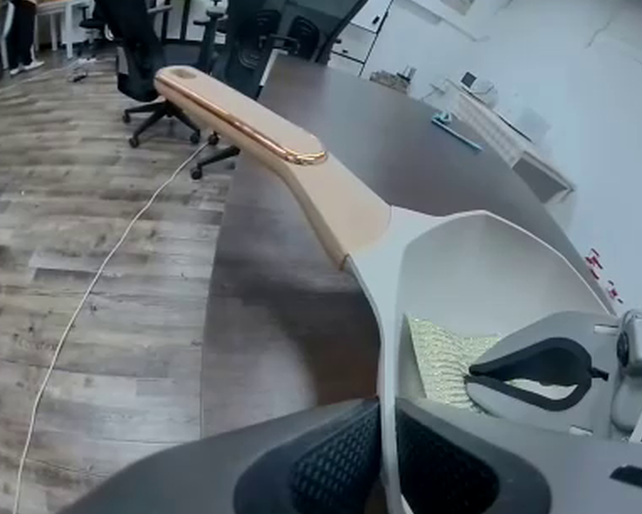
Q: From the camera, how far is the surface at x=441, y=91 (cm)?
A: Around 359.1 centimeters
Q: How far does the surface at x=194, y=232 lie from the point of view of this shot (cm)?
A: Around 118.6 centimeters
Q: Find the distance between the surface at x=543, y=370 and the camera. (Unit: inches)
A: Around 4.9 inches
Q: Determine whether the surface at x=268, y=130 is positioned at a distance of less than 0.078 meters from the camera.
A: No
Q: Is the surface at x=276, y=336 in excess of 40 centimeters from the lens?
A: No
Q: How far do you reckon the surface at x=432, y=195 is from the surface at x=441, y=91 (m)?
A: Around 4.573 meters
